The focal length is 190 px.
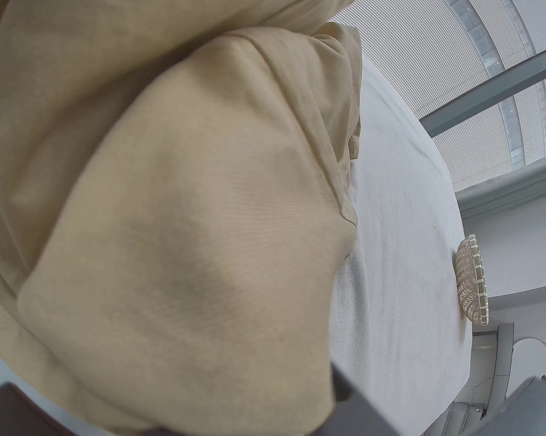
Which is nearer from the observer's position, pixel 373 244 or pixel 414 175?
pixel 373 244

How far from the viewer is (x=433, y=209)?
389mm

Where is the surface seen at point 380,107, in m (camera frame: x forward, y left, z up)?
(0.391, -0.259, 0.269)

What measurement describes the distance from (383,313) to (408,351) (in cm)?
9.7

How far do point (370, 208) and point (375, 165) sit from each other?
8.7 cm

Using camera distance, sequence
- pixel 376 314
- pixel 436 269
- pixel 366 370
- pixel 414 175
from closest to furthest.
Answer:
pixel 366 370, pixel 376 314, pixel 436 269, pixel 414 175

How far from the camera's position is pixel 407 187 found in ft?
1.020

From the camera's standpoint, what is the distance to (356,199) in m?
0.195

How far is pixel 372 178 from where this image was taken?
234 millimetres

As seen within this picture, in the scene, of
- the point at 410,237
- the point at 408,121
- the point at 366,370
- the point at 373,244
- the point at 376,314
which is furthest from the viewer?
the point at 408,121

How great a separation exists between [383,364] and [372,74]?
0.790 meters

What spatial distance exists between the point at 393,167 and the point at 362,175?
133 millimetres

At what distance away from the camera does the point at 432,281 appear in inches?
10.76

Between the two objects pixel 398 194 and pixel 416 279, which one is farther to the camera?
pixel 398 194

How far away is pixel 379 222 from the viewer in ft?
0.684

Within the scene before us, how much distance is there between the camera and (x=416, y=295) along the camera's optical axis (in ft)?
0.734

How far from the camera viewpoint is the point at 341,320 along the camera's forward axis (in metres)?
0.133

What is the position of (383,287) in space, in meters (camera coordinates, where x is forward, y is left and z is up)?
(0.176, -0.117, -0.071)

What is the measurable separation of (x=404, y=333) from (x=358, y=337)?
4.37 inches

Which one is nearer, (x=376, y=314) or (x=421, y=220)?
(x=376, y=314)

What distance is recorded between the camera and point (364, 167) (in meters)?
0.231

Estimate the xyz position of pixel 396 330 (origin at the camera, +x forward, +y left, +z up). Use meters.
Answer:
(0.174, -0.145, -0.127)

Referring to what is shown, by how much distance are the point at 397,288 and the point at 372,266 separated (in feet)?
0.205
